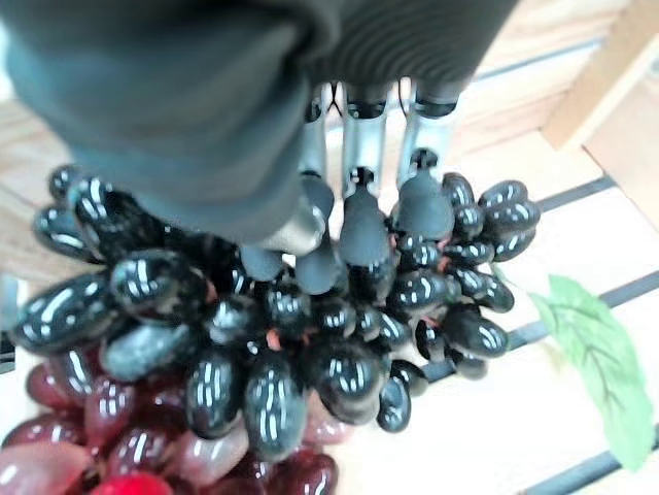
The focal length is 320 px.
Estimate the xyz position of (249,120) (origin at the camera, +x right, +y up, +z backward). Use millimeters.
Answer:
(-11, 23, -53)

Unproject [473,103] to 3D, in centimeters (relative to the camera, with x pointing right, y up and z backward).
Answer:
(10.0, 10.1, -20.6)

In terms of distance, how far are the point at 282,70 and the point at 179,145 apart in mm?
21

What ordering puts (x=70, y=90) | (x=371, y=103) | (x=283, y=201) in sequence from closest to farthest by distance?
(x=70, y=90) → (x=283, y=201) → (x=371, y=103)

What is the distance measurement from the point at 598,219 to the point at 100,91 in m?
0.289

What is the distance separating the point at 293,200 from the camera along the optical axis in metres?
0.073

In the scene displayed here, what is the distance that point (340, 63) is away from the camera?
64 millimetres

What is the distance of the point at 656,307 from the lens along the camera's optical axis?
0.648 feet

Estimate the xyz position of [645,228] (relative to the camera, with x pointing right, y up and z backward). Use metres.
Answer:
(0.224, 0.024, -0.218)

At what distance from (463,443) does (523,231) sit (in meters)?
0.118

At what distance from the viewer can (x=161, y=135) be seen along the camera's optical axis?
48 mm

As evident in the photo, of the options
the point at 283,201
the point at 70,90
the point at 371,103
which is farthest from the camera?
the point at 371,103

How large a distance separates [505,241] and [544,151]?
0.472ft

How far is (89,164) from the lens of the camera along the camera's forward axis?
0.173ft

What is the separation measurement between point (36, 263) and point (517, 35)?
281mm

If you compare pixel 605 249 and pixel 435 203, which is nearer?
pixel 435 203

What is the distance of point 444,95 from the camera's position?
0.097 meters

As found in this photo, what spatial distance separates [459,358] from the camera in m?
0.164

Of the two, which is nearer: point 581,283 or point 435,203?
point 435,203

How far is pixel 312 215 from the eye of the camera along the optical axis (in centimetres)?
8.7

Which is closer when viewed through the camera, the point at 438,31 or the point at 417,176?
the point at 438,31

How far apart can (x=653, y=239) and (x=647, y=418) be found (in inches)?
4.62

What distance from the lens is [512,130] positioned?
24.5 cm
